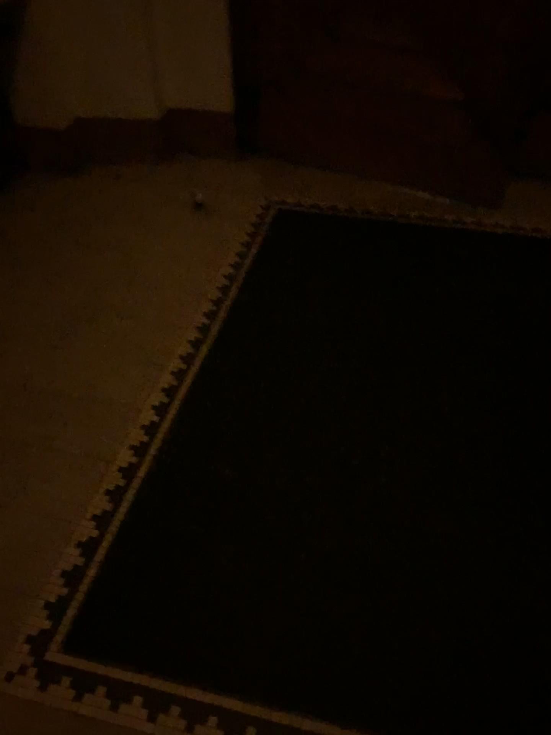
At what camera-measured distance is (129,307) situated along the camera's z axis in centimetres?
218

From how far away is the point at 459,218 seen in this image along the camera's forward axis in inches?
103

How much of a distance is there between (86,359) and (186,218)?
92 cm

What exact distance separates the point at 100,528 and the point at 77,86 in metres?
2.19

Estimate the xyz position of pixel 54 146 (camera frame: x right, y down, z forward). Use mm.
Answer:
(-1057, -1026, 2916)

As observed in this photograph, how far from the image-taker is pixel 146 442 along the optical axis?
1.73m

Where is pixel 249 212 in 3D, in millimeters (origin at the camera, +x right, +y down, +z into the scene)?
(-108, -648, 2668)

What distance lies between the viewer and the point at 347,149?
284cm

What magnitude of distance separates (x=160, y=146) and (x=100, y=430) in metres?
1.80

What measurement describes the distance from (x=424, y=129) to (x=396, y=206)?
34cm

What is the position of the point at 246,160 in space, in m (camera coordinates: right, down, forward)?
(-0.14, -0.99, 3.03)

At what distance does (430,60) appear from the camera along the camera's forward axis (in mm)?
2416

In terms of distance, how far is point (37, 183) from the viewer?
9.41 feet

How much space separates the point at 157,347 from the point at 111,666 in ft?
3.32

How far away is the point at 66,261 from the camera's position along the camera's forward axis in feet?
7.87

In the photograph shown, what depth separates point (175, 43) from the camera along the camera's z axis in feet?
9.21

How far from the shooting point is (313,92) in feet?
9.09
